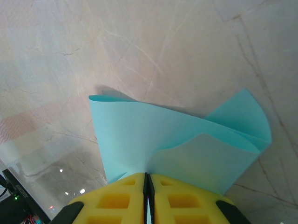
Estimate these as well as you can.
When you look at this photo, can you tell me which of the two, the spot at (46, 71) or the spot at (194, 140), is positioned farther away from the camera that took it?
The spot at (46, 71)
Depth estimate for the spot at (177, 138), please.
About 2.8 in
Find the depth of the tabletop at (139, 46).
About 2.6 in
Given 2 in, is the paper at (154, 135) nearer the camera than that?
No
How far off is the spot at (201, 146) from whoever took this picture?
About 2.6 in
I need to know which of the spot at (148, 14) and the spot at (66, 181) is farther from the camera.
The spot at (66, 181)
